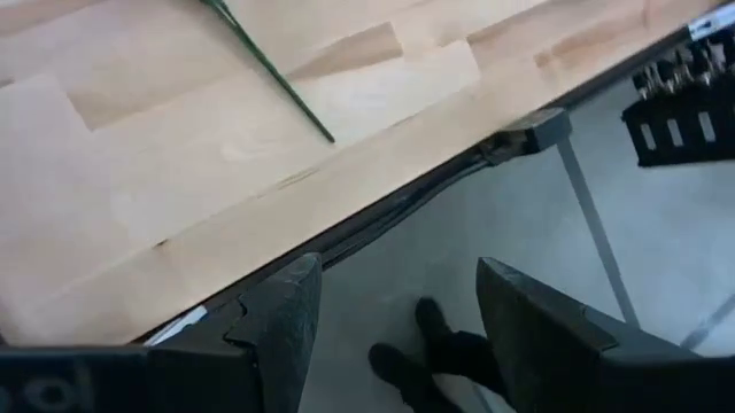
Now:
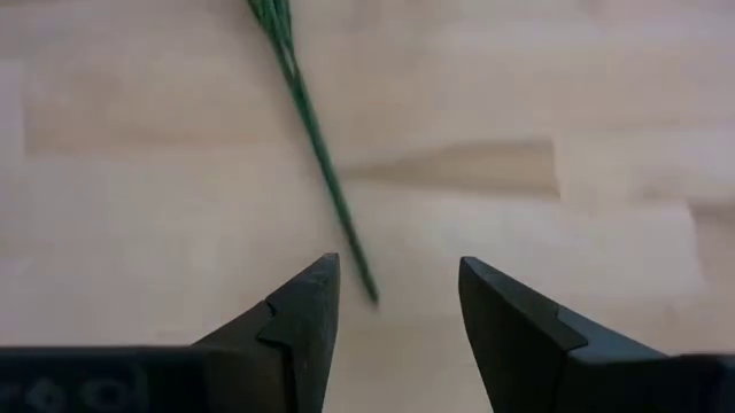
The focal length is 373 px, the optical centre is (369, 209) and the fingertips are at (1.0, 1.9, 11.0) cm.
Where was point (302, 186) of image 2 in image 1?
[268, 92]
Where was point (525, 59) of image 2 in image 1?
out of view
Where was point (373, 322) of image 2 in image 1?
[335, 154]
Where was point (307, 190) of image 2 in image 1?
[272, 94]
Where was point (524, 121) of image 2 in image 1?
[371, 15]
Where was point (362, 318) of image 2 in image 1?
[329, 154]
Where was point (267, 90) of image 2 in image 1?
[224, 42]
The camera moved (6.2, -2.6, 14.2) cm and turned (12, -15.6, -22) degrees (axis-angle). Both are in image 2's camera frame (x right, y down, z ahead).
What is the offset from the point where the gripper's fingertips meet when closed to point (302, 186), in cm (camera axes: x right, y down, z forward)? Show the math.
Same point in image 1: (268, 92)
Lens distortion: small
Without the rotation = (268, 92) rotated by (-12, 15.6, 22) degrees = (405, 166)
Disparity in x = 405 - 302 = 103 px
Pixels from centre = 405 - 369 = 36 px
Depth = (focal length * move right - pixels from centre * move ahead) / disparity = (373 * 6.2 - 36 * 14.2) / 103 = (2312.6 - 511.2) / 103 = 1801.4 / 103 = 17.5 cm
Right of the camera = (x - centre x) * depth / focal length = (302 - 369) * 17.5 / 373 = -3.1 cm
Down from the camera = (y - centre y) * depth / focal length = (186 - 209) * 17.5 / 373 = -1.1 cm
From the fingertips = (right, down, depth) - fingertips = (-3.1, -1.1, 17.5) - (1.0, 1.9, 11.0) = (-4.1, -3.0, 6.5) cm
Would the fingertips close on that exact spot? no
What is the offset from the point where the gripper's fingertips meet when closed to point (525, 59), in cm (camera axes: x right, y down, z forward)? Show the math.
Same point in image 1: out of view, so can't triangulate
Estimated depth ~ 19.1 cm
Right of the camera = (x - centre x) * depth / focal length = (525 - 369) * 19.1 / 373 = 8.0 cm
Down from the camera = (y - centre y) * depth / focal length = (59 - 209) * 19.1 / 373 = -7.7 cm
From the fingertips = (right, down, depth) - fingertips = (8.0, -7.7, 19.1) - (1.0, 1.9, 11.0) = (7.0, -9.6, 8.1) cm
Would the fingertips close on that exact spot? no
